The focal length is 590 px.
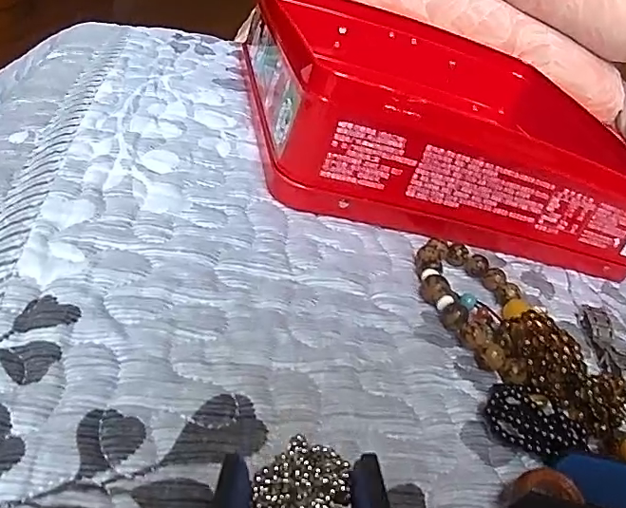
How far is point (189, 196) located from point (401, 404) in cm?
12.9

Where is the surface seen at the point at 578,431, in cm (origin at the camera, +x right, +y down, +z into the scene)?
(10.4, 6.6, 20.3)

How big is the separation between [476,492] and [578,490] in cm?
3.6

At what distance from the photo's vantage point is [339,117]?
24.5cm

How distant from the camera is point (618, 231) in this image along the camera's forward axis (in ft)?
1.025

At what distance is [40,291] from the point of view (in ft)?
0.588

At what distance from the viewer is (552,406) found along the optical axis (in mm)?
210

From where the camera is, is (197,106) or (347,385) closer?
(347,385)

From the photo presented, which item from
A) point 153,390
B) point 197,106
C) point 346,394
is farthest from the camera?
point 197,106

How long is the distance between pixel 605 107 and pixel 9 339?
1126mm

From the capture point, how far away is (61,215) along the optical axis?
21.4 centimetres

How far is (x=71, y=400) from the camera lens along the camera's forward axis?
149 millimetres

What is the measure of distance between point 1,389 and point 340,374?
108 mm

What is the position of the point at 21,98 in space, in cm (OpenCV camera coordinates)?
(-15.7, -8.9, 28.4)

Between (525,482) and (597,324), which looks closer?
(525,482)

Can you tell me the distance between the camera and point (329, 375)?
19.1 centimetres

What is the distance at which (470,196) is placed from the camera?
280 mm
